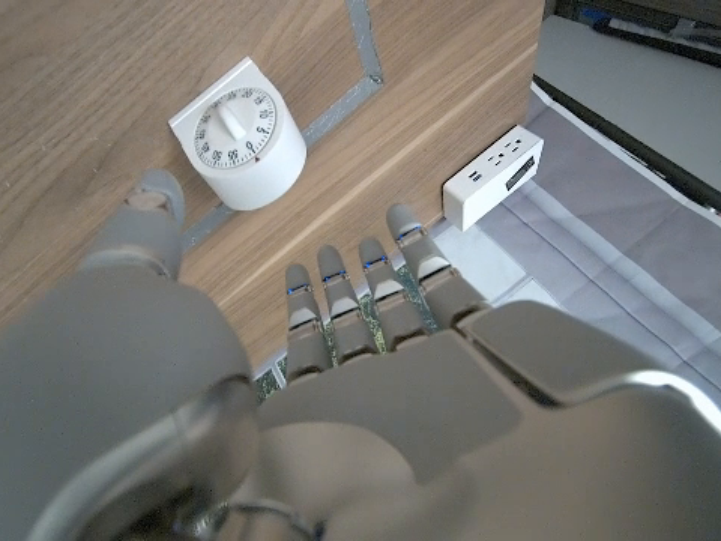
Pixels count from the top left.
**Question:** Has the spot at (206, 257) got more than 20 centimetres of space between it and the camera? Return a boolean.
**Answer:** true

**Question:** need distance the spot at (633, 113) to the spot at (153, 63)
Use a full sentence.
**Answer:** The spot at (633, 113) and the spot at (153, 63) sit about 181.3 centimetres from each other.

**Question:** which one is more distant the spot at (685, 96) or the spot at (427, 23)
Use a full sentence.
**Answer:** Of the spot at (685, 96) and the spot at (427, 23), the camera is farther from the spot at (685, 96).

**Question:** quick q: the spot at (633, 113) under 300 centimetres from the cam? Return a boolean.
**Answer:** true

**Question:** Out of the spot at (153, 63) and the spot at (337, 181), which one is the farther away? Use a full sentence.
**Answer:** Between the spot at (153, 63) and the spot at (337, 181), the one lying at greater depth is the spot at (337, 181).

